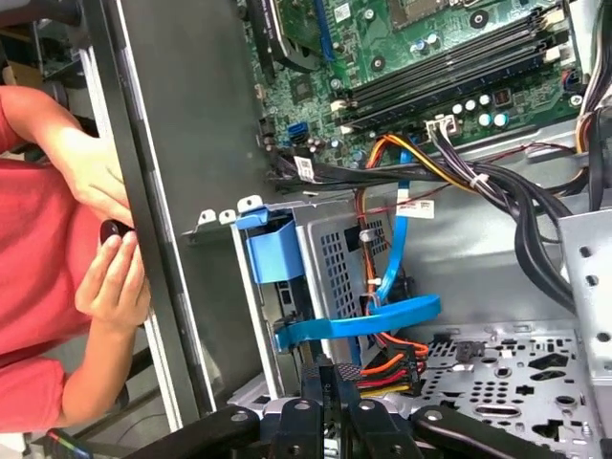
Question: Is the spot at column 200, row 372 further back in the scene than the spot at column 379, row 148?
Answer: No.

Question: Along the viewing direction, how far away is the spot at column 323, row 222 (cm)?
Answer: 23.0 cm.

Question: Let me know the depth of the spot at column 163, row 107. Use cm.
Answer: 24.6 cm.

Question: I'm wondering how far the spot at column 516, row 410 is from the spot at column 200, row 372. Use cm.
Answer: 18.0 cm.

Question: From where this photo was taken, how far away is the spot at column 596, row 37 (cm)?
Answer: 23.0 cm.

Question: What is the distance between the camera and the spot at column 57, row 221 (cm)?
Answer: 66.2 cm.

